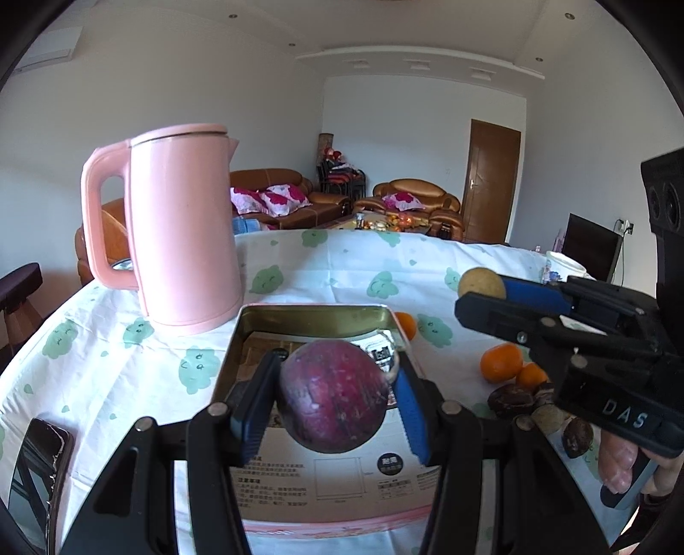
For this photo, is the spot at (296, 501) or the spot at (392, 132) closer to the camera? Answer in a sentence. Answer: Between the spot at (296, 501) and the spot at (392, 132), the one that comes first in depth is the spot at (296, 501).
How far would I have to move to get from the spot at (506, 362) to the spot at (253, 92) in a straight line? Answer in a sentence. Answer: The spot at (253, 92) lies at a distance from the spot at (506, 362) of about 3.68 m.
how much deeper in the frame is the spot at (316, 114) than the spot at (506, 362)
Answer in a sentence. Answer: The depth of the spot at (316, 114) minus the depth of the spot at (506, 362) comes out to 3.67 m.
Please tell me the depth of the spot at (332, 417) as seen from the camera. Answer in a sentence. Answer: The spot at (332, 417) appears at a camera distance of 0.09 m.
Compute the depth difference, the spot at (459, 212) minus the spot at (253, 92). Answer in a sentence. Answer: Taking the spot at (253, 92) as the reference, the spot at (459, 212) is farther away by 1.35 m.
